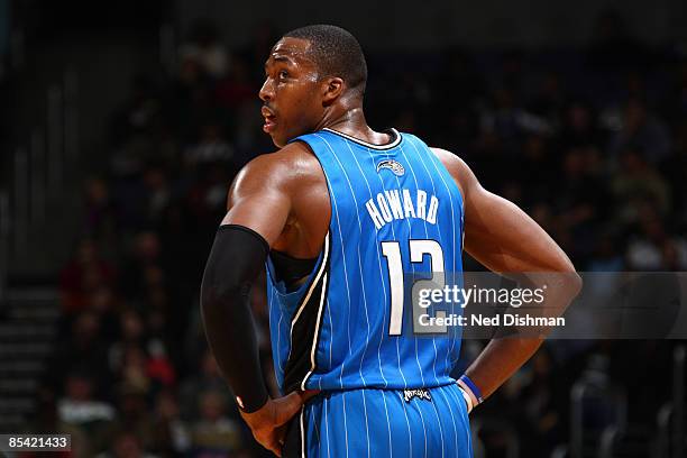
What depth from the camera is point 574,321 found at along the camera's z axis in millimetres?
9078

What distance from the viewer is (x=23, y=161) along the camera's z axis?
28.3 m

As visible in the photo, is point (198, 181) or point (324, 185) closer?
point (324, 185)

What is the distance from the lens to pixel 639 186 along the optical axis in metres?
22.1

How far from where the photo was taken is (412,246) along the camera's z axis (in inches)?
272

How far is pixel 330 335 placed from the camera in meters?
6.77

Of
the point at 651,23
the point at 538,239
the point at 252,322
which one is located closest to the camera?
the point at 252,322

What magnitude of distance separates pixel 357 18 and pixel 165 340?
404 inches

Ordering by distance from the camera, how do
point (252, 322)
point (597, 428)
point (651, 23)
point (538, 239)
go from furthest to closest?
point (651, 23), point (597, 428), point (538, 239), point (252, 322)

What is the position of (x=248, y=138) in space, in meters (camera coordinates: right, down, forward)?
(-0.98, -0.94, 25.92)

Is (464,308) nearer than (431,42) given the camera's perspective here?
Yes

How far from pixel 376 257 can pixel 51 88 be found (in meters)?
25.0

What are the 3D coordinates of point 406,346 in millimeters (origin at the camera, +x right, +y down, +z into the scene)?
(175, 324, 6902)

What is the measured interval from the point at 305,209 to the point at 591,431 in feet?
38.2

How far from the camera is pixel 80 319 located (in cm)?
2247

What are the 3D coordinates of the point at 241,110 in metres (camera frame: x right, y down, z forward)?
(-1.09, -1.27, 26.80)

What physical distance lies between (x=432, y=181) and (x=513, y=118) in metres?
18.5

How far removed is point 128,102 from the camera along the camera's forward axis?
29.2 meters

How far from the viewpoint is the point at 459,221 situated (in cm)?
725

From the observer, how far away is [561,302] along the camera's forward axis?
7816mm

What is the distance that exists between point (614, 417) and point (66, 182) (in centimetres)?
1269

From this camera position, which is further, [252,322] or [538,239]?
[538,239]

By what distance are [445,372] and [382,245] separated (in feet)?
1.71
